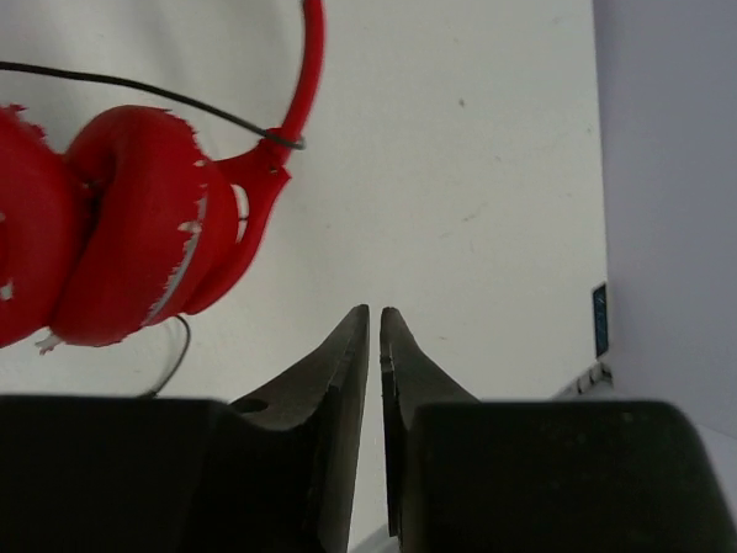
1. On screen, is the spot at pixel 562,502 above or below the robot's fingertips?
Below
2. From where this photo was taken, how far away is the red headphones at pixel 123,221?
15.0 centimetres
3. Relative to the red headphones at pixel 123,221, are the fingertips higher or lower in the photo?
Lower
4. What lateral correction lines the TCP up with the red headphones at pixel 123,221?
Left 7.9 centimetres
